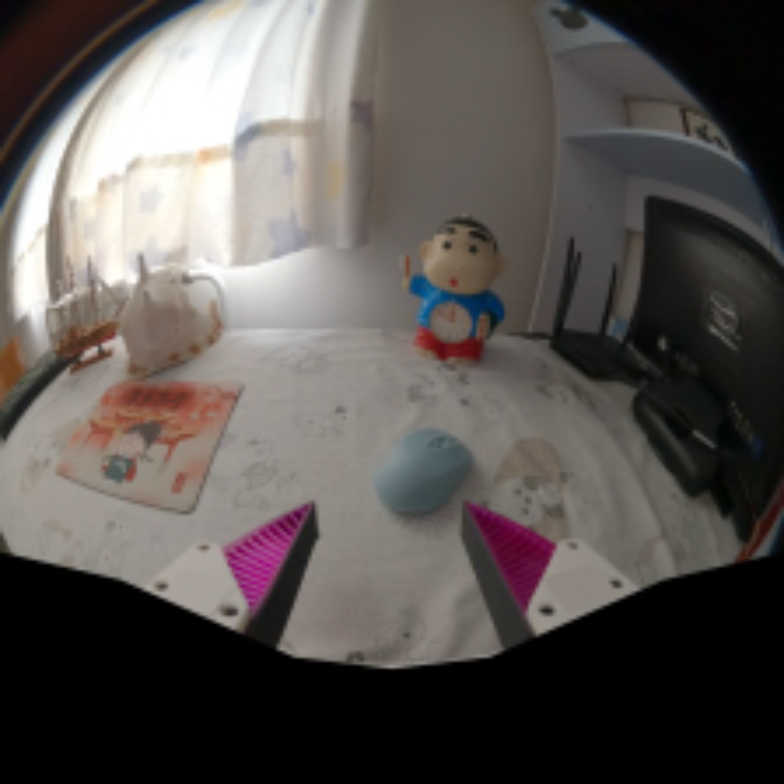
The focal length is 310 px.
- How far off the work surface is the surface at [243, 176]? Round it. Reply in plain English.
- Measured up from the work surface, the surface at [243, 176] is at 30 centimeters.
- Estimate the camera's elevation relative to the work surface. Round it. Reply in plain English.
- The lens's height over the work surface is 22 centimeters.
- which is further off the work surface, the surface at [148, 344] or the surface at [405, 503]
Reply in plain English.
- The one that's higher is the surface at [148, 344].
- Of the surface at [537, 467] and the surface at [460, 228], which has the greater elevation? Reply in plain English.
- The one that's higher is the surface at [460, 228].
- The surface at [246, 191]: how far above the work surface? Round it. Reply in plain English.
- Measured up from the work surface, the surface at [246, 191] is at 27 centimeters.
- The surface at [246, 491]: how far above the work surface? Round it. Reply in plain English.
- The surface at [246, 491] is 0 centimeters above the work surface.
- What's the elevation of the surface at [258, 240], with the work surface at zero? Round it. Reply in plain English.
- Measured up from the work surface, the surface at [258, 240] is at 16 centimeters.
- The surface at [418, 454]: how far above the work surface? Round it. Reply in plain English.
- Measured up from the work surface, the surface at [418, 454] is at 4 centimeters.
